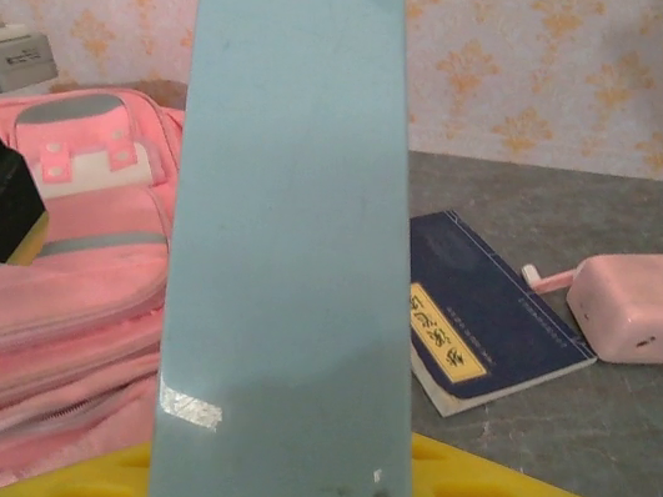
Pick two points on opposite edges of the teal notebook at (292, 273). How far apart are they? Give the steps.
True size ≈ 3.2 cm
Endpoints: (169, 273), (408, 273)
Size in the image = 408 - 169 = 239 px
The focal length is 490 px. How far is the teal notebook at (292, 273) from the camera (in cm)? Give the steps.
Depth = focal length · true size / size in the image = 490 · 3.2 / 239 = 6.6 cm
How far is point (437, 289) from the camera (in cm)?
39.4
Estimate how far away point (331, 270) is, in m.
0.066
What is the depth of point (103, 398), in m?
0.281
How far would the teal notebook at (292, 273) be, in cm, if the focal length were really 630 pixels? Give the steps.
Depth = focal length · true size / size in the image = 630 · 3.2 / 239 = 8.4 cm
